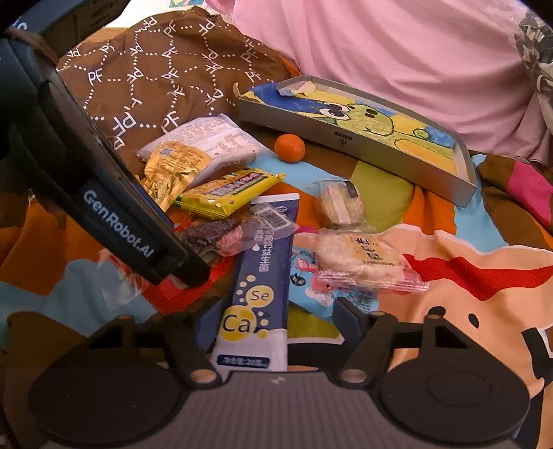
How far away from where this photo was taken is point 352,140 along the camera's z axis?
0.288 metres

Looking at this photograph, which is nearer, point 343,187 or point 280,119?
point 343,187

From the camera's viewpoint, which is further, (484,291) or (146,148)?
(146,148)

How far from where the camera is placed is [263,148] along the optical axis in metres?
0.288

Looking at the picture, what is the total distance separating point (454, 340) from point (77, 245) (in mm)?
216

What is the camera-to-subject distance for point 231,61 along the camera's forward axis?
37.9 centimetres

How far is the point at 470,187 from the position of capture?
240 millimetres

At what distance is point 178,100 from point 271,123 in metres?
0.138

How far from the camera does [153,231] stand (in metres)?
0.082

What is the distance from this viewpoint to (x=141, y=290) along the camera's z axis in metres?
0.145

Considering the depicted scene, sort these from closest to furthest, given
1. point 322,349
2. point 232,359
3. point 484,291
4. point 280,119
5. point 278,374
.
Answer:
point 278,374 < point 232,359 < point 322,349 < point 484,291 < point 280,119

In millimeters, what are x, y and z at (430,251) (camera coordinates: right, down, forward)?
(159, 12, 237)

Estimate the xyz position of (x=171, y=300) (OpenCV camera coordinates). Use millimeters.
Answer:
(-67, 38, 148)

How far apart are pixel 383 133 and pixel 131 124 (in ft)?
1.255

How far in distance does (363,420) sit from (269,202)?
193 millimetres

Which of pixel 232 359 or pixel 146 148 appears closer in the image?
pixel 232 359

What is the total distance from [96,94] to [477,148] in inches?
28.35

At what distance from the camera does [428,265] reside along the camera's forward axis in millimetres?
220

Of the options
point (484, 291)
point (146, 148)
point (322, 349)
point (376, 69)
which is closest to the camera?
point (322, 349)

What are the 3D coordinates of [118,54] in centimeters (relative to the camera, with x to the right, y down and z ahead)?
(-28.5, -33.0, 29.7)

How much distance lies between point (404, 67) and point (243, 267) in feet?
1.786

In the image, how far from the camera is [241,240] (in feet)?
0.594

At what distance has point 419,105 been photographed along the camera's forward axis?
43.6 centimetres
